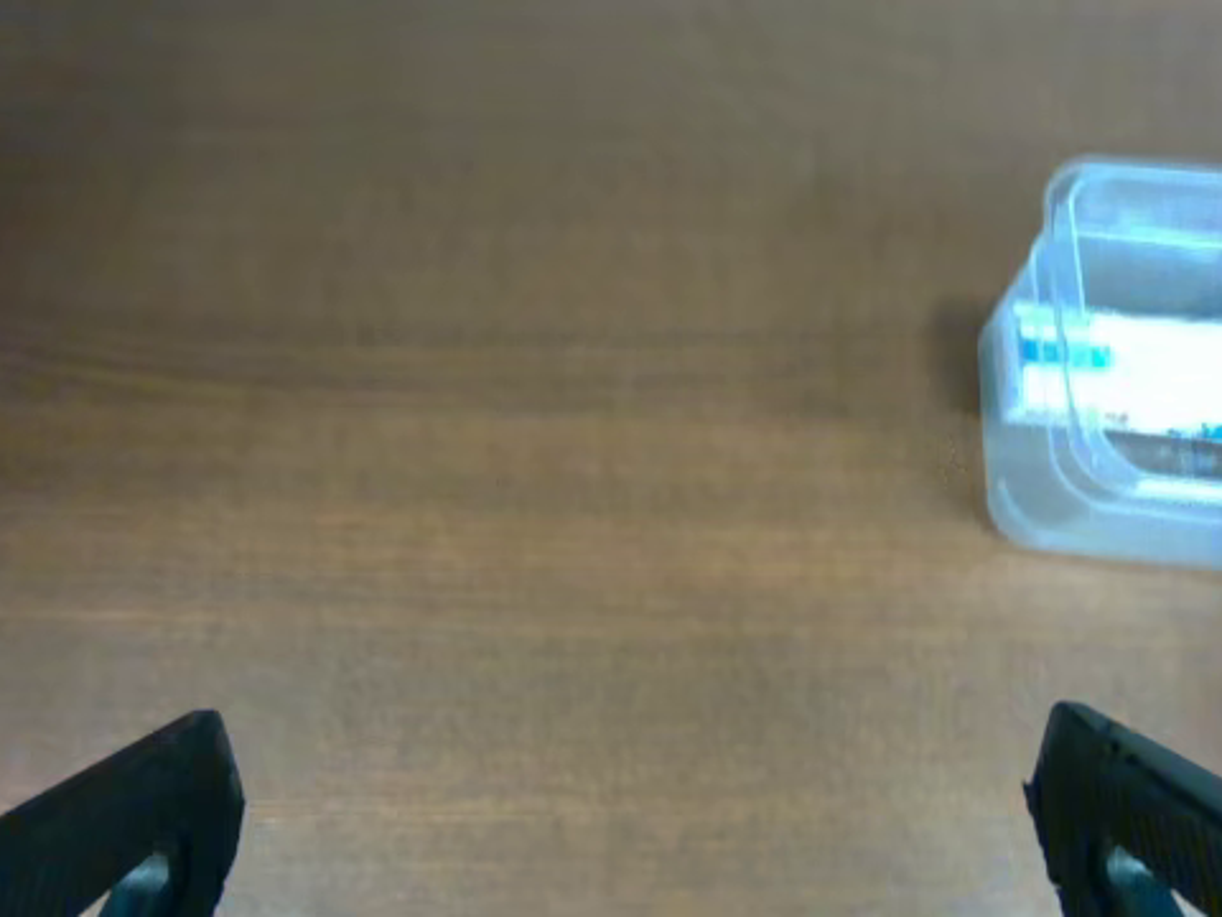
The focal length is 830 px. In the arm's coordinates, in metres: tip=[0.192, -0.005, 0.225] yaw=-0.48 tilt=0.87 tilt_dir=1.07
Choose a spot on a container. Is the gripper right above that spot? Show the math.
Container: pixel (1045, 485)
Where the gripper would land: (617, 803)
Error right in the picture ≈ 0.161 m
Error up in the picture ≈ 0.113 m
Picture right, in the arm's axes = (cos(yaw), sin(yaw)) = (cos(-0.48), sin(-0.48)) = (0.887, -0.462)
Picture up, in the arm's axes = (-sin(yaw), cos(yaw)) = (0.462, 0.887)
Move = error right · picture right + error up · picture up = 0.161 · (0.887, -0.462) + 0.113 · (0.462, 0.887) = (0.195, 0.026) m
New position = tip + move = (0.192, -0.005) + (0.195, 0.026) = (0.387, 0.021) m
Distance to move = √(0.195² + 0.026²) = 0.197 m
Lined up (within 0.02 m)? 0.197 ≥ 0.02, so no
